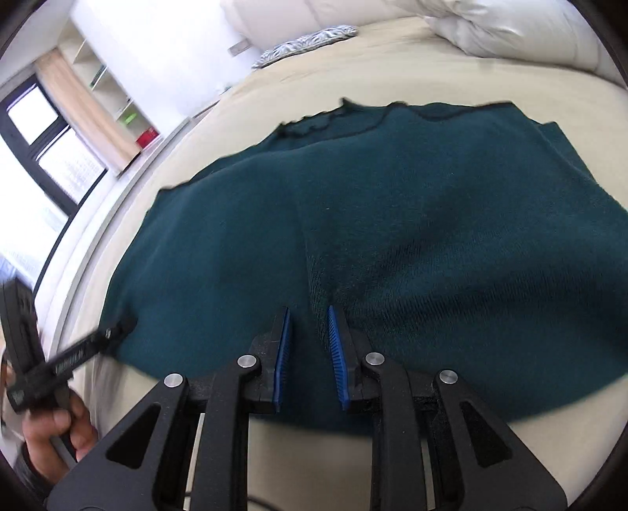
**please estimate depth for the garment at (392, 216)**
118 millimetres

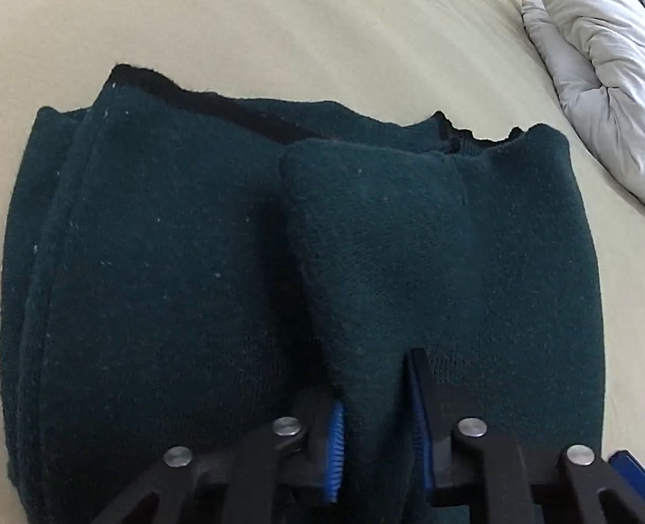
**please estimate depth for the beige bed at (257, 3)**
200 millimetres

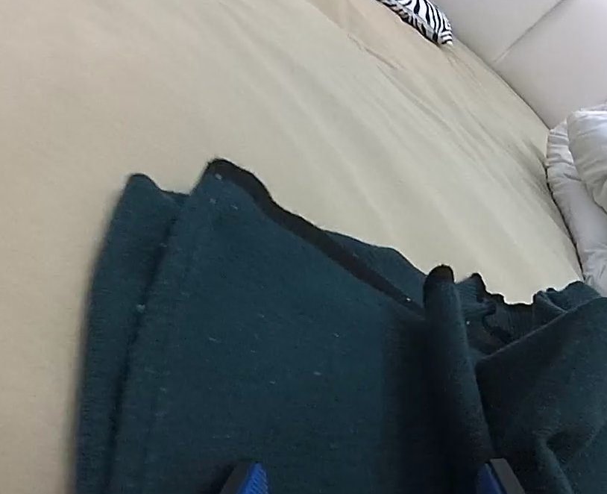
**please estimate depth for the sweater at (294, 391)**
152 millimetres

